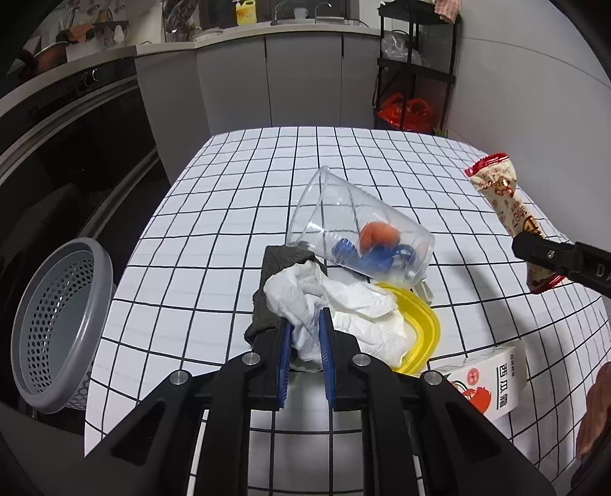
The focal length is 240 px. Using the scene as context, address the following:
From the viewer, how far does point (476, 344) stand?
0.15 m

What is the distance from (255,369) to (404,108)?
2.971 feet

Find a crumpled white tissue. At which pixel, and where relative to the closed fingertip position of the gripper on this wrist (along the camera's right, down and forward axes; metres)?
[343, 316], offset (0.022, 0.001, 0.001)

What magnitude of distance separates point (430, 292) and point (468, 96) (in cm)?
79.5

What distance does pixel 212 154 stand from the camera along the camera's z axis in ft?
1.33

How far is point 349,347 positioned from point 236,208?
24.1 cm

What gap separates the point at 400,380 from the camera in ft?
0.23

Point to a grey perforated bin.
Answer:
[57,324]

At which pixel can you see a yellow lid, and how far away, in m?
(420, 324), 0.165 m

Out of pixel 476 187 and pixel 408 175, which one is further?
pixel 408 175

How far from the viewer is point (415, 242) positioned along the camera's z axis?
0.499ft

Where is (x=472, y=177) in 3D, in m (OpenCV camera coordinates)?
(0.129, -0.060, 0.140)

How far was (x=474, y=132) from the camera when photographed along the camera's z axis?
1.795 ft

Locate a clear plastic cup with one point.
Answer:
(354, 225)

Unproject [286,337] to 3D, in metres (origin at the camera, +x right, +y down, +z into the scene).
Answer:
(-0.008, 0.035, 0.097)

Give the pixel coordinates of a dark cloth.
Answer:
(265,308)

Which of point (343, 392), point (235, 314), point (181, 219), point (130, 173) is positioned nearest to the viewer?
point (343, 392)

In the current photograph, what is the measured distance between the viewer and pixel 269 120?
1.05 m

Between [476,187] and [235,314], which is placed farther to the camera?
[235,314]

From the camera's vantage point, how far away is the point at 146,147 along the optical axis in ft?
1.93

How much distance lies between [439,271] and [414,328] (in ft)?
0.25

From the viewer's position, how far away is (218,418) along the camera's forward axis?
4.9 centimetres
